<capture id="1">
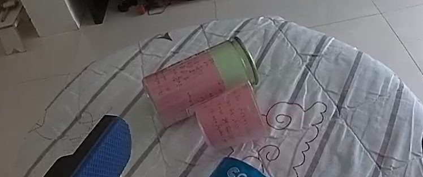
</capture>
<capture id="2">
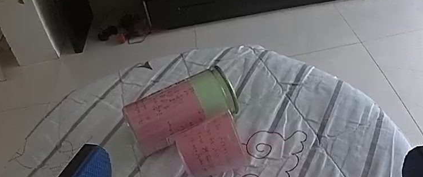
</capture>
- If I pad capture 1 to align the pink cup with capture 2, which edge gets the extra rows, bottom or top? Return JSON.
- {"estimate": "top"}
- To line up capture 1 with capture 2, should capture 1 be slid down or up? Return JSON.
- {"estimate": "down"}
